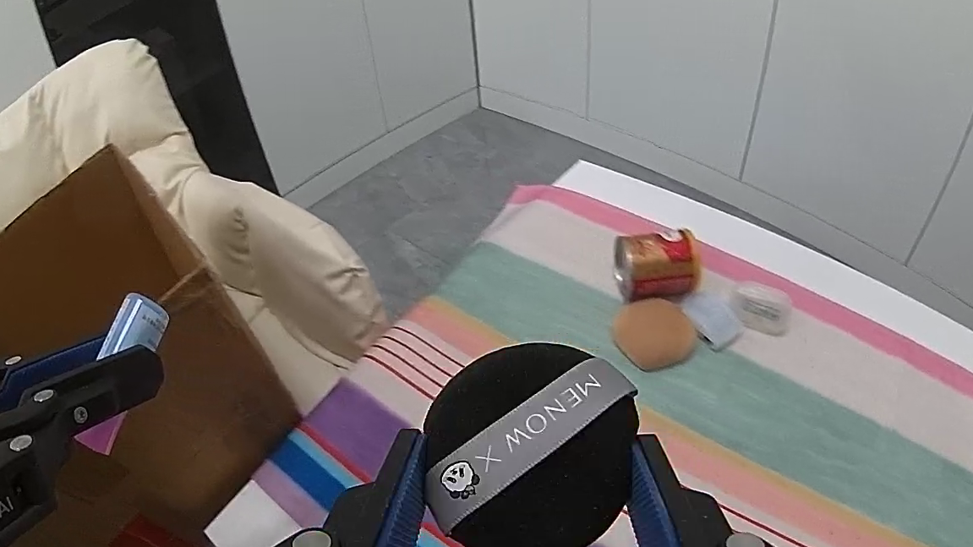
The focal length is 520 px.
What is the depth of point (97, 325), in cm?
41.7
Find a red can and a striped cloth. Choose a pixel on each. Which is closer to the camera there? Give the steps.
Red can: pixel (653, 265), depth ≈ 40.4 cm
Striped cloth: pixel (840, 440), depth ≈ 33.9 cm
Comparison: 33.9 < 40.4
Closer to the camera: striped cloth
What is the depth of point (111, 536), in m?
0.251
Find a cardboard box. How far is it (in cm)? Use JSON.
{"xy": [112, 509], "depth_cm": 24.7}
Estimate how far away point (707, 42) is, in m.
1.002
